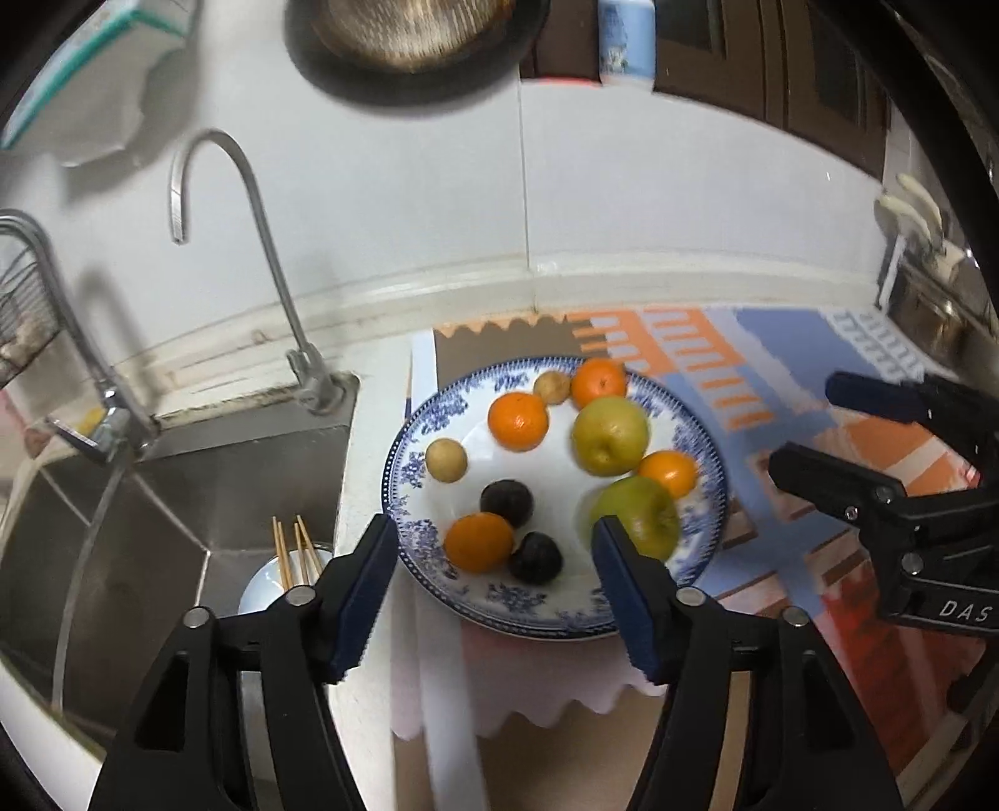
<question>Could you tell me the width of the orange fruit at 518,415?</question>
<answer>The real width of the orange fruit at 518,415 is roughly 4 centimetres.</answer>
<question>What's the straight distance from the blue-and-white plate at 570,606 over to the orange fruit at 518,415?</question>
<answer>Taking depth into account, the blue-and-white plate at 570,606 and the orange fruit at 518,415 are 12 centimetres apart.</answer>
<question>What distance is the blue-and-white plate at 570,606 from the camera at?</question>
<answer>Along the camera's viewing axis, the blue-and-white plate at 570,606 is 17 centimetres out.</answer>
